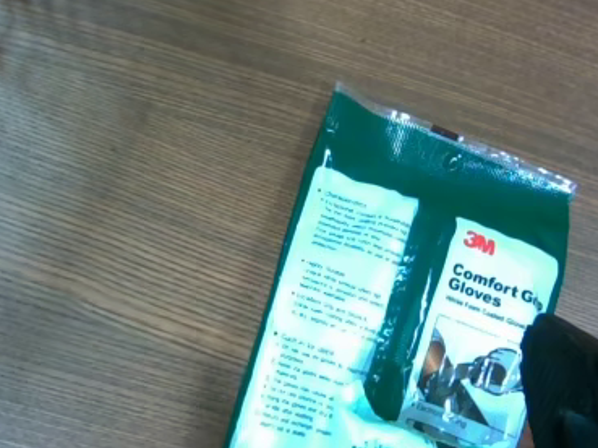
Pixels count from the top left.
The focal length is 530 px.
How far does the hand have to reach forward to get level with the green glove pack (cm)? Digits only. Answer: 12.4
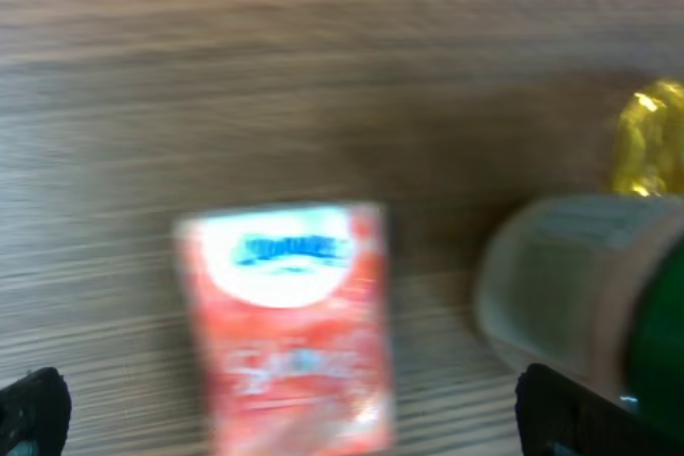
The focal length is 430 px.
How far does the hand have to reach forward to get level with the red printed packet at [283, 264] (cm)? Digits only. Answer: 2.8
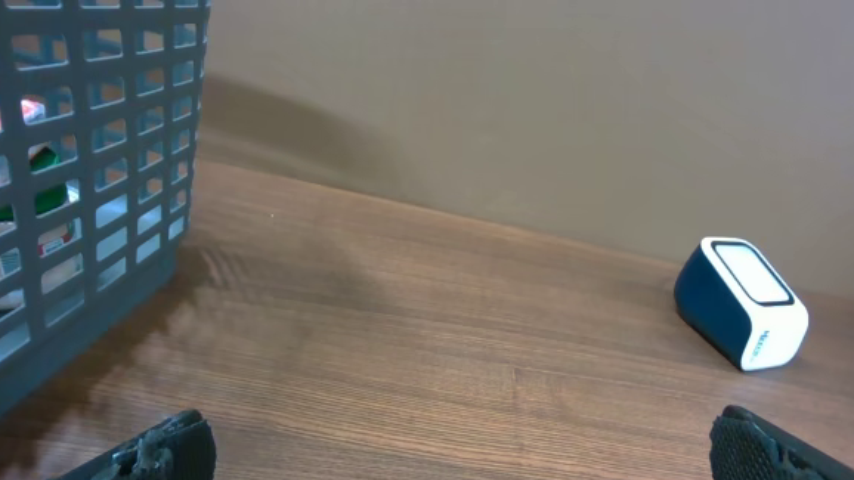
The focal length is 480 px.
How far does the hand have to reach forward to get level with the green lid (cm)? Digits only. Answer: 15.7
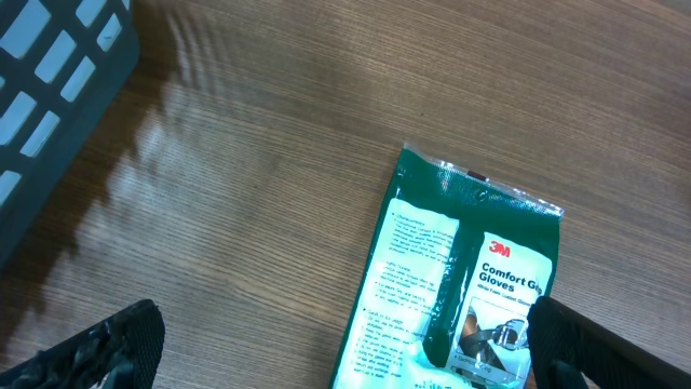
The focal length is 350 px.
How far does the hand have to reach forward to get level with the green glove pack (cm)? Digits only. Answer: 12.3
